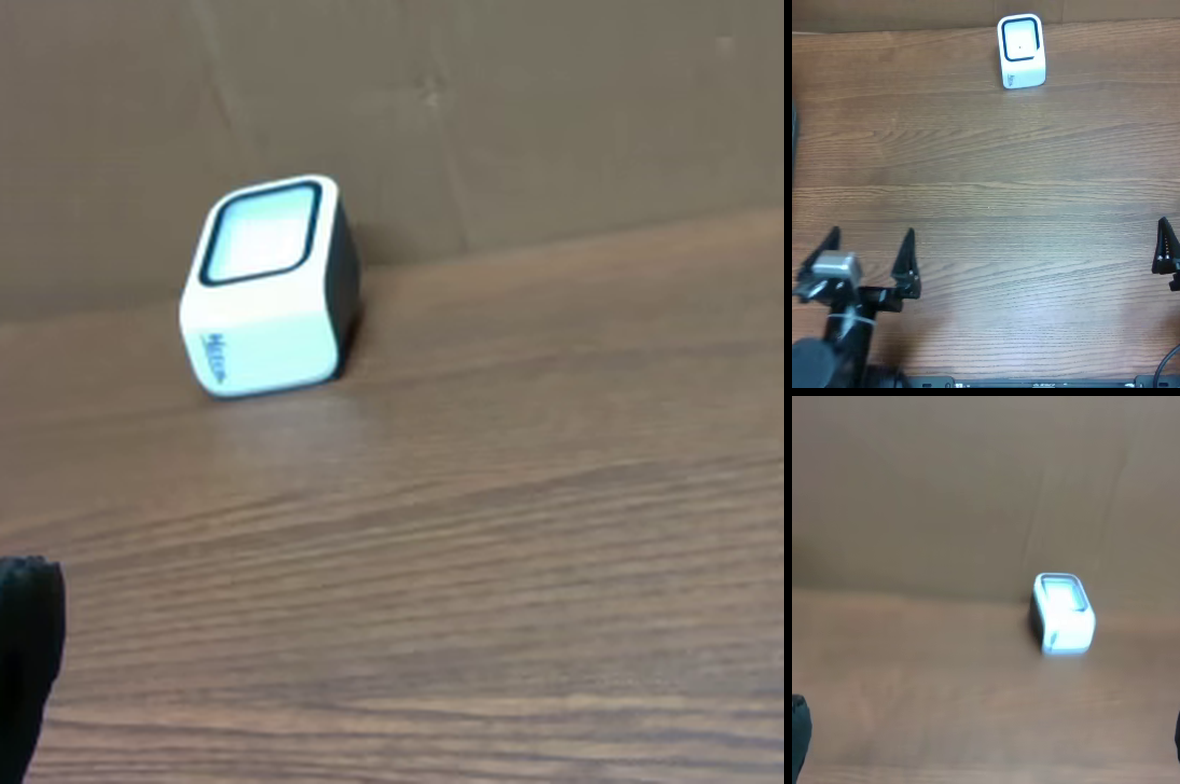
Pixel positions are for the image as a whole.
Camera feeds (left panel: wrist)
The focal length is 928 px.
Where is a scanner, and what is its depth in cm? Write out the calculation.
Position in the image: (272, 284)
Endpoints: (181, 306), (359, 270)
Size in pixels = √((359 − 181)² + (306 − 270)²) = 182 px
True size ≈ 11.1 cm
Depth = focal length × true size / size in pixels = 928 × 11.1 / 182 = 56.6 cm
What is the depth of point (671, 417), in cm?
43.0
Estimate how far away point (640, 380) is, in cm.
46.3
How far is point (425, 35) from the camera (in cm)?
60.1
